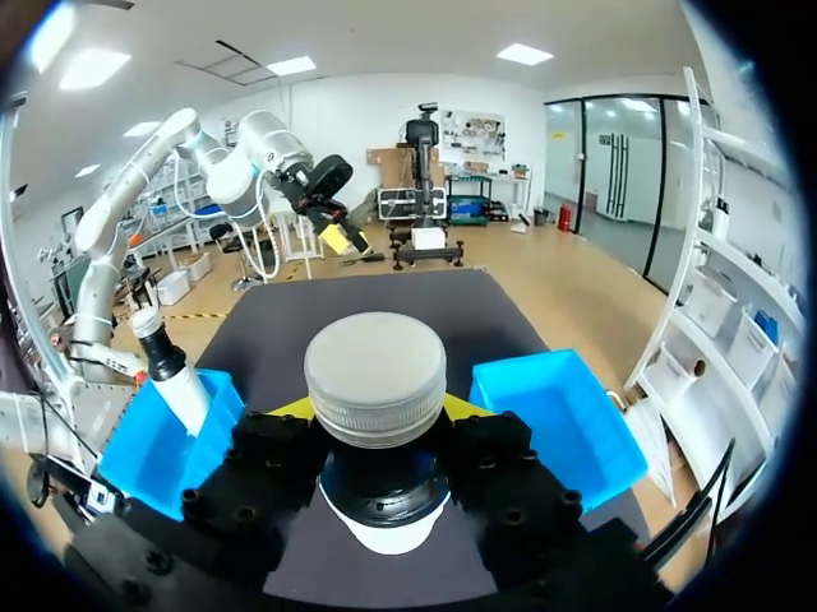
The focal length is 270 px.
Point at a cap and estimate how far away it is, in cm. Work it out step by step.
Pixel: (377, 370)
Edges: (305, 381), (446, 381)
Apparent span = 446 - 305 = 141 px
True span ~ 4.2 cm
Depth = focal length * true span / apparent span = 270 * 4.2 / 141 = 8.0 cm
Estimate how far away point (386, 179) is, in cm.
378.9
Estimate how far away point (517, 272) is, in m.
2.417
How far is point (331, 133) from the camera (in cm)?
355.3
